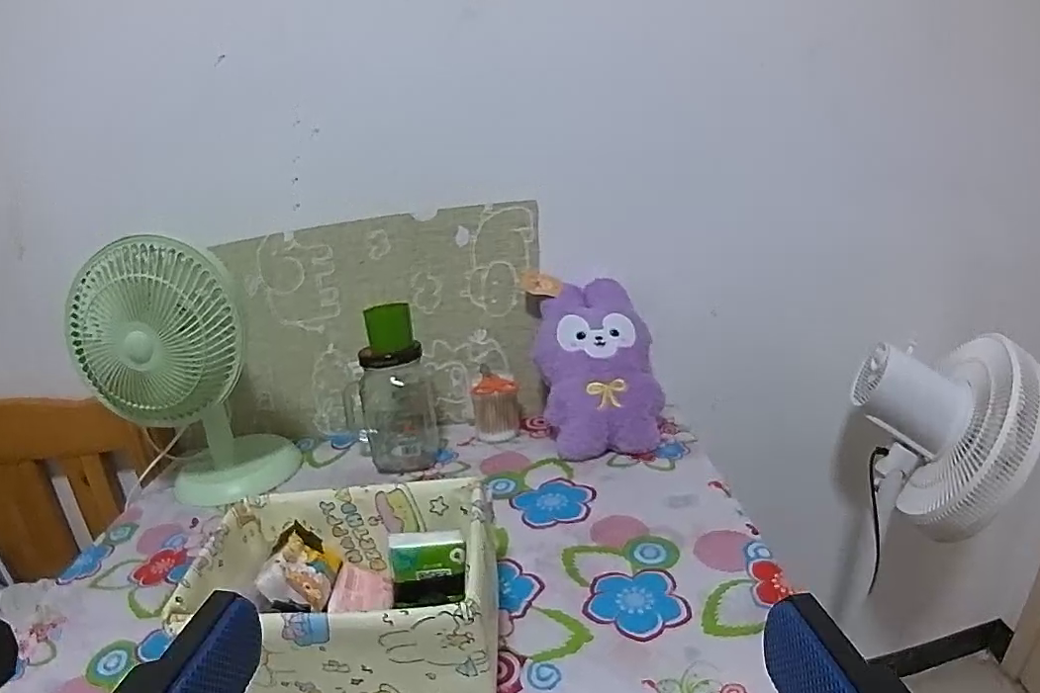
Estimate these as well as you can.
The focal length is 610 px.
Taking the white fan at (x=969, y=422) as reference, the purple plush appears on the left side in the photo.
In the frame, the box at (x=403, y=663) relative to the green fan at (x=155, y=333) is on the right.
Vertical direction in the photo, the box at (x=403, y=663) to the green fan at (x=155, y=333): up.
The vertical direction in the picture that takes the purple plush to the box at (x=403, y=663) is down.
